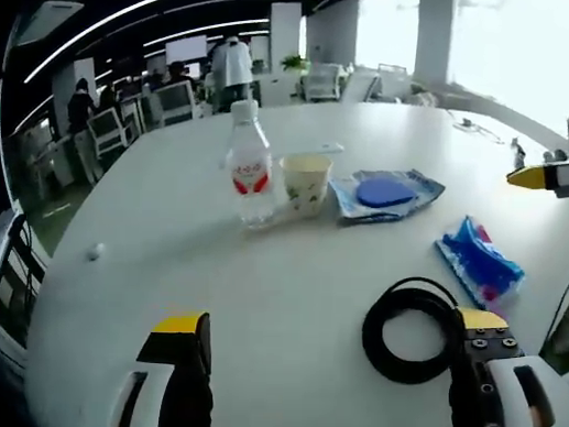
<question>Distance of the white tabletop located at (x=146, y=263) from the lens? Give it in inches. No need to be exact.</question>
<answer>12 in</answer>
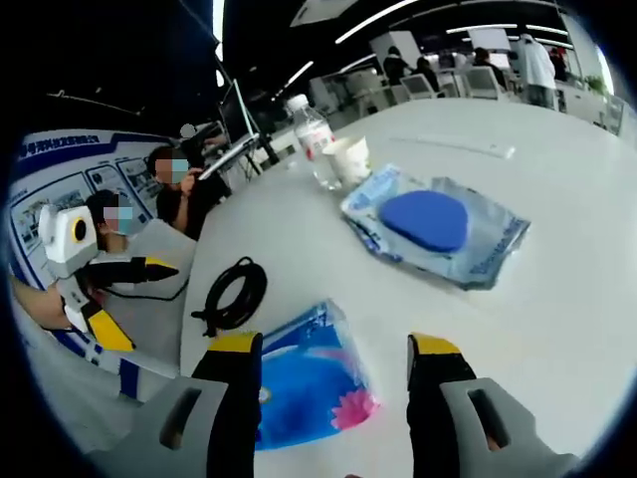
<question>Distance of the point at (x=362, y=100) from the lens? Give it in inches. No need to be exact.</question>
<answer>164 in</answer>
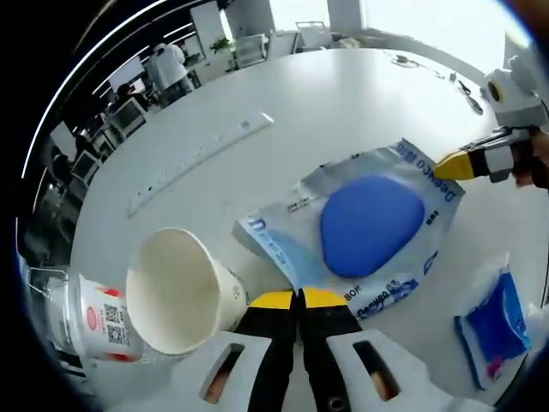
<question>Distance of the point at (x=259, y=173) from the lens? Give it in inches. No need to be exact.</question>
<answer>8 in</answer>
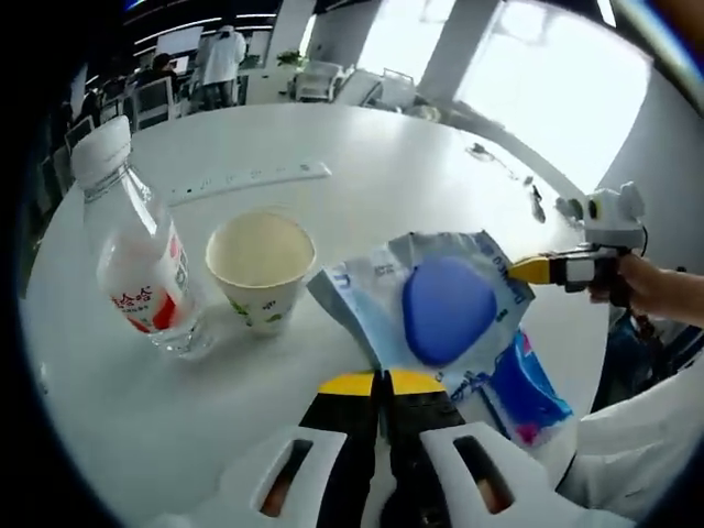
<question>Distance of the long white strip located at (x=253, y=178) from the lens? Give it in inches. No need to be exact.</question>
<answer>12 in</answer>
